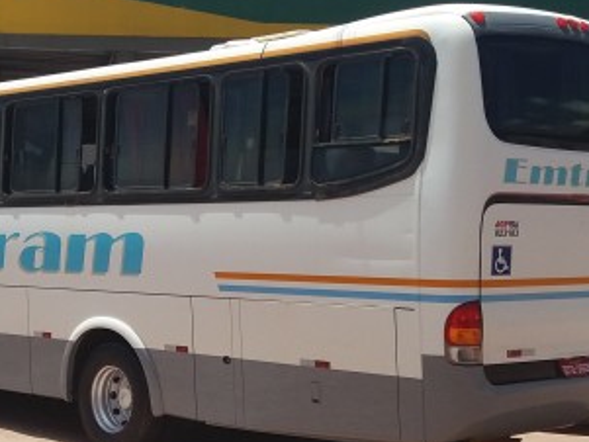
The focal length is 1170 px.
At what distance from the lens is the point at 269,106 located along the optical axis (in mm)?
8684

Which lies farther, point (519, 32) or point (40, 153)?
point (40, 153)

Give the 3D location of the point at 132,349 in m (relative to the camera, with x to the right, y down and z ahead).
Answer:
(-1.36, 1.07, 9.68)

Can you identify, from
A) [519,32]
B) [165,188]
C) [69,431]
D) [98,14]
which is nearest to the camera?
[519,32]

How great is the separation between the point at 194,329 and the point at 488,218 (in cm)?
263

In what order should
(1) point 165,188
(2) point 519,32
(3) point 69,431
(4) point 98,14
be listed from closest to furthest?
(2) point 519,32 < (1) point 165,188 < (3) point 69,431 < (4) point 98,14

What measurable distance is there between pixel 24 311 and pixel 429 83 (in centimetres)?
480

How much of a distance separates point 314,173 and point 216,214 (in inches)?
40.5

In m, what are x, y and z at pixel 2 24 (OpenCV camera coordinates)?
(-4.16, -2.80, 16.56)

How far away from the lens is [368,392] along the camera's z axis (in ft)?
25.6

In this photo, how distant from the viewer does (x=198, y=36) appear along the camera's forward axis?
16658 mm

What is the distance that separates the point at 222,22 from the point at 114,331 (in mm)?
7878

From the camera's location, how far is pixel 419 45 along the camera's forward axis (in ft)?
25.3

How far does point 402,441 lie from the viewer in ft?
24.9

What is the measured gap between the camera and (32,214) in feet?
34.6

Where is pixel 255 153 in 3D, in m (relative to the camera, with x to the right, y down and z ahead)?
(-0.29, -0.50, 8.72)

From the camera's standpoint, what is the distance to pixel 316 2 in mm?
16620

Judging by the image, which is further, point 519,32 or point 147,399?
point 147,399

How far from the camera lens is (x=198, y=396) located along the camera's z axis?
8941 mm

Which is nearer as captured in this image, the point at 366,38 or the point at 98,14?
the point at 366,38

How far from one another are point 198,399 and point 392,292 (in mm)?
2099

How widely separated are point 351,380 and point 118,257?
8.80 ft

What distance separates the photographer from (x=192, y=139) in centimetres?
919
